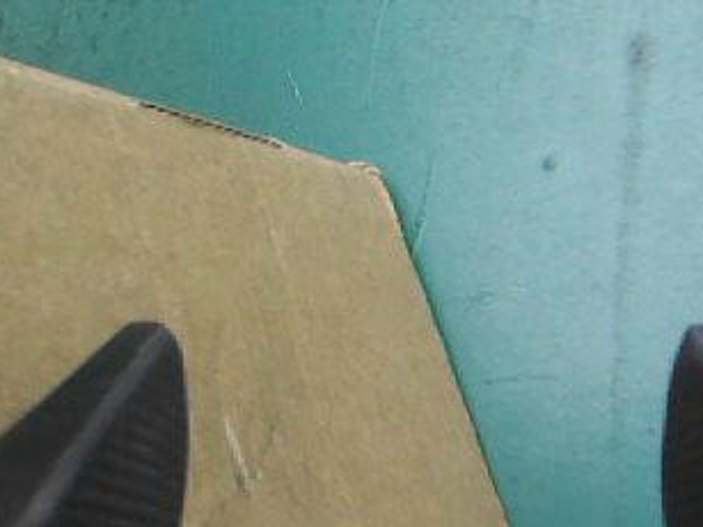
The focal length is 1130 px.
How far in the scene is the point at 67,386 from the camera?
4.19 inches

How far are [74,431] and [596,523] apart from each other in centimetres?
19.0

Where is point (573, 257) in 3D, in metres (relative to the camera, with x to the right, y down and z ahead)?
(0.054, -0.001, 0.275)

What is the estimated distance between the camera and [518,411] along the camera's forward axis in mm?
274

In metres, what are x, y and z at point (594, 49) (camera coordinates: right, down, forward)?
(0.062, -0.054, 0.281)

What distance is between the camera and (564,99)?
281mm

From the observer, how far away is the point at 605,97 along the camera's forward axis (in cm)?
27.8

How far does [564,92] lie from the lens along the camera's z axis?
282mm

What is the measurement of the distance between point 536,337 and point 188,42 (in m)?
0.126

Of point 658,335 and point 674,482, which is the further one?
point 658,335

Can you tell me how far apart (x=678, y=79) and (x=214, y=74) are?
0.124 meters

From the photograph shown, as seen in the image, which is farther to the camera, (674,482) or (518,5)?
(518,5)

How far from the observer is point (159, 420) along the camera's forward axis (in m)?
0.115

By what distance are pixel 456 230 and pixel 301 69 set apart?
6.2 cm

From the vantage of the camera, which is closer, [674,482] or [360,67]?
[674,482]

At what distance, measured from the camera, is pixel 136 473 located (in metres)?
0.108

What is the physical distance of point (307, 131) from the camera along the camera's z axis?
11.78 inches

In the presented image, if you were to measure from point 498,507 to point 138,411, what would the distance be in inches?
6.94

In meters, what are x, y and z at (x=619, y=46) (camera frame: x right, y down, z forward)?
(0.068, -0.054, 0.279)

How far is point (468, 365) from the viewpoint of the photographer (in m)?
0.279

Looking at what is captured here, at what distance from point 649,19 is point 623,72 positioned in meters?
0.015
